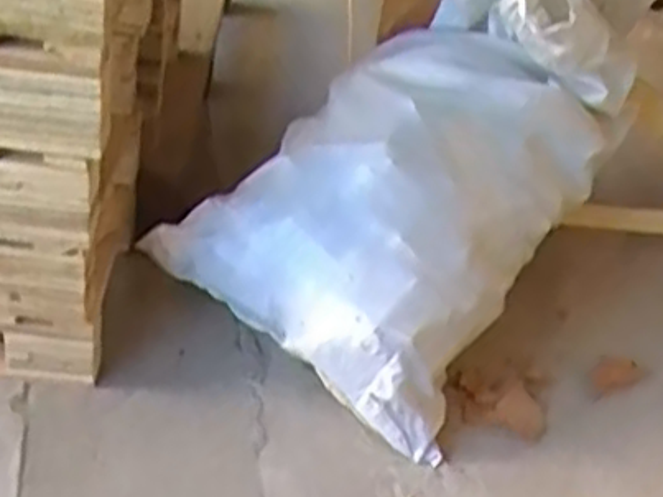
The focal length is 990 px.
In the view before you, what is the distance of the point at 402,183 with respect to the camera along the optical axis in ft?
4.388

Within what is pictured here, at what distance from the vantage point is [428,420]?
136.5 centimetres

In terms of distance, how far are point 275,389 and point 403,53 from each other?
54.1cm

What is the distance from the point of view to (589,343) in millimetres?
1621

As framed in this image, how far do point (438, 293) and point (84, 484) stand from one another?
528mm

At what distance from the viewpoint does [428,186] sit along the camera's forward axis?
1342 mm

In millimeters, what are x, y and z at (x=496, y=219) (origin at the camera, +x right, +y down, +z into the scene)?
(230, -40, 1378)

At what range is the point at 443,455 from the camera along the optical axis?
1384mm

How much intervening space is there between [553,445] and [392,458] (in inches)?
9.61

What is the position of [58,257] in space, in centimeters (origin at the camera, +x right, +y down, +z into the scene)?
(-35.8, 1.2, 129.3)

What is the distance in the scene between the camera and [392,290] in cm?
134.3

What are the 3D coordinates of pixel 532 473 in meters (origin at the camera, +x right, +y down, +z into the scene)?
(0.281, 0.314, 1.388)

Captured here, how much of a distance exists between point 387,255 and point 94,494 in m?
0.495

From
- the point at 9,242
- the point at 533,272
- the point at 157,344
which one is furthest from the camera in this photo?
the point at 533,272

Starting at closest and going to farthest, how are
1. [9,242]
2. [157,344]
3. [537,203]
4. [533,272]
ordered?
[9,242], [537,203], [157,344], [533,272]

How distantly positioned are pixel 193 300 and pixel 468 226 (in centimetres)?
52.2

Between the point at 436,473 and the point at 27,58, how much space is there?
0.773 m

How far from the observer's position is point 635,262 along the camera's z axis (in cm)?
182.2

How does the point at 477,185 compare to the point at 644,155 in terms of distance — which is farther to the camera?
the point at 644,155

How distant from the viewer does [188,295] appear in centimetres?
164.7

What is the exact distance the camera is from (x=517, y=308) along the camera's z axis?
5.458 ft

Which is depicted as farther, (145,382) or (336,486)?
(145,382)

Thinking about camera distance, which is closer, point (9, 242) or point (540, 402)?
point (9, 242)
